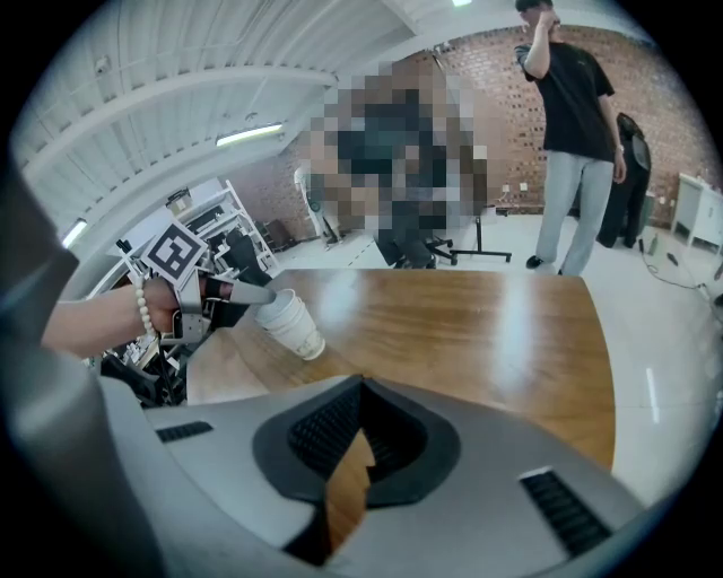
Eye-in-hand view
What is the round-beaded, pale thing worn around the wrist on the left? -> It's a beaded bracelet.
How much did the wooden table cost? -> I can't tell the table's price from the photo.
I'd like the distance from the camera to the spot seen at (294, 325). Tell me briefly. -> 24.6 cm, roughly.
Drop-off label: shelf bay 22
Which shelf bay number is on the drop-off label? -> The label says shelf bay 22.
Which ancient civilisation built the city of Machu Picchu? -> Machu Picchu was built by the Inca.
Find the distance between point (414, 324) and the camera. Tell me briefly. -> 26.9 cm from the camera.
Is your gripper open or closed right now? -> It looks open.
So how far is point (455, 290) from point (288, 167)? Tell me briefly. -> Straight line: 464.5 cm.
